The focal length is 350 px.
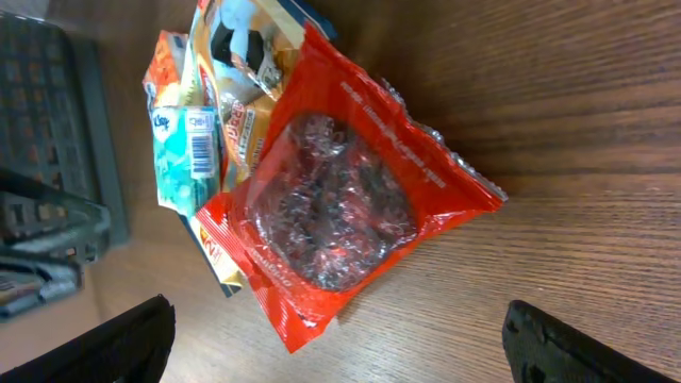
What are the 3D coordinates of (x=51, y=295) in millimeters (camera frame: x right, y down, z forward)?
(-131, 48, 157)

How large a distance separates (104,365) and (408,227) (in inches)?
4.46

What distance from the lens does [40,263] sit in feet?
0.505

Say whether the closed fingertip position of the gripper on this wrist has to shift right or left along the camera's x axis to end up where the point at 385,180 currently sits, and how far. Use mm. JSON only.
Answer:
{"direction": "right", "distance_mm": 21}

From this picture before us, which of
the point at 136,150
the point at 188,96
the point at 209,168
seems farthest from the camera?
the point at 136,150

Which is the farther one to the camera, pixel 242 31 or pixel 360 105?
pixel 242 31

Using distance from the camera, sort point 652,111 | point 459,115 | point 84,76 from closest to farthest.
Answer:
1. point 652,111
2. point 459,115
3. point 84,76

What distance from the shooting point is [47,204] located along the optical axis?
8.82 inches

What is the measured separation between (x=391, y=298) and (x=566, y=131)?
11.8cm

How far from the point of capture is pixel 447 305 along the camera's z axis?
0.168 metres

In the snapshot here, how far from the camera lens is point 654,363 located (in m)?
0.116

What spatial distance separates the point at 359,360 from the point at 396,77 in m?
0.170

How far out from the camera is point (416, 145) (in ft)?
0.471

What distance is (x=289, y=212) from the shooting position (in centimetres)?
17.6

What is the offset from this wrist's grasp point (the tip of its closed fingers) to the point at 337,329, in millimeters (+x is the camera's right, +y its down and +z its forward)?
(0, 56, 131)

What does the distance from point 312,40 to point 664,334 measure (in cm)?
17.2

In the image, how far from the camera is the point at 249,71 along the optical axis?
0.631 ft

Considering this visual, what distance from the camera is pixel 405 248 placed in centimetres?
15.7

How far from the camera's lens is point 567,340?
0.070m

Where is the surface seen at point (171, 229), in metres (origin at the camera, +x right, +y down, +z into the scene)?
(-0.194, 0.046, 0.404)

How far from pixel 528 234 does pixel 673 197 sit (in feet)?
0.146

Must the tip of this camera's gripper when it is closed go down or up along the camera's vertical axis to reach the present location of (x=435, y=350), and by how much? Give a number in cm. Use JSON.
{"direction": "down", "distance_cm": 4.7}

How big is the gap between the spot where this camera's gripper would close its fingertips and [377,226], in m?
0.066

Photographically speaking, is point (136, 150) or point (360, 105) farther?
point (136, 150)

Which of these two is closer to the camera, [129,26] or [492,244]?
[492,244]

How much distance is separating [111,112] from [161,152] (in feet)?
1.153

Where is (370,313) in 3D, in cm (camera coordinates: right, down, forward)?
(2.0, 7.3, 20.3)
